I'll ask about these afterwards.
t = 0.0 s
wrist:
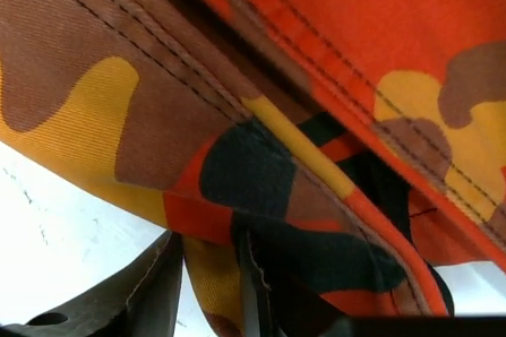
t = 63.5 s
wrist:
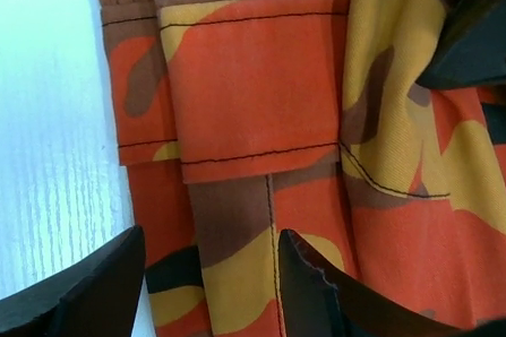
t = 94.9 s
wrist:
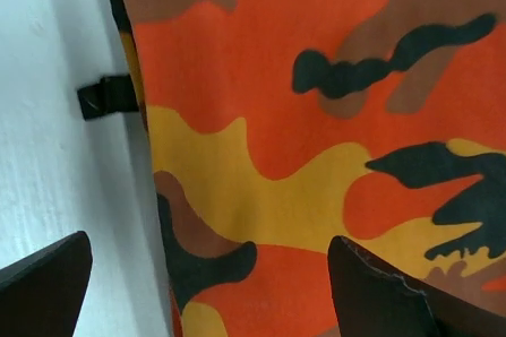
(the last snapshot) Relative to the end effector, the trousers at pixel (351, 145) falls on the right.
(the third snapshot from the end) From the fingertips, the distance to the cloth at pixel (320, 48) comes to 7.1 cm.
